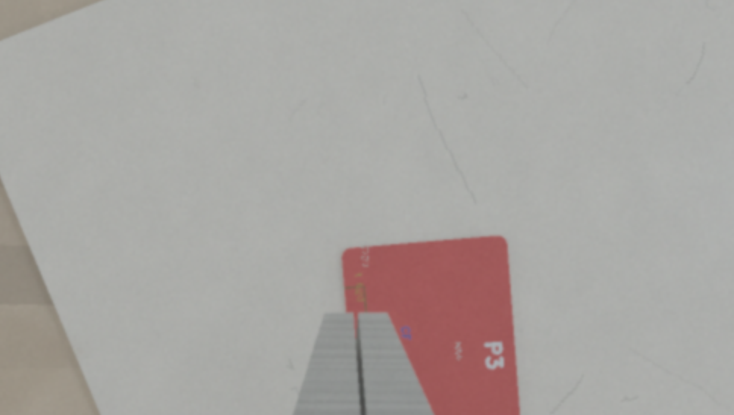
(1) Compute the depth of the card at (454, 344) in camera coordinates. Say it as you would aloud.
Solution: two hundred eleven millimetres
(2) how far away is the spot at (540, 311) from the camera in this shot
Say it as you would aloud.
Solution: two hundred fifteen millimetres
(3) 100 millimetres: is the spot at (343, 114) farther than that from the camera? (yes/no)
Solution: yes
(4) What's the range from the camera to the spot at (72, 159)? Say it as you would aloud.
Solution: one hundred ninety-nine millimetres
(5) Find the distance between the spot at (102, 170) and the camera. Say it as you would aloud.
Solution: two hundred millimetres
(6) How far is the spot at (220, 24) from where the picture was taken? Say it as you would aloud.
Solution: two hundred six millimetres
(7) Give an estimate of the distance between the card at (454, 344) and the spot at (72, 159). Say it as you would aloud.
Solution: one hundred thirty-six millimetres
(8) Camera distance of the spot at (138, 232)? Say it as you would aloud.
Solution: two hundred one millimetres
